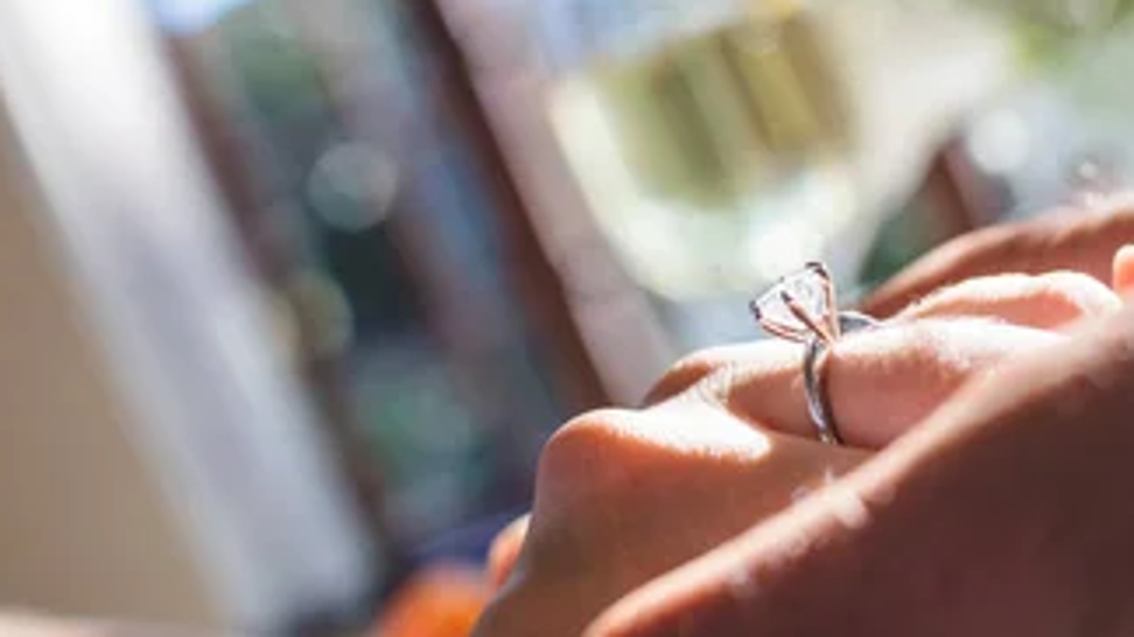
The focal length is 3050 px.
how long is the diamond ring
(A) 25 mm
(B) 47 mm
A

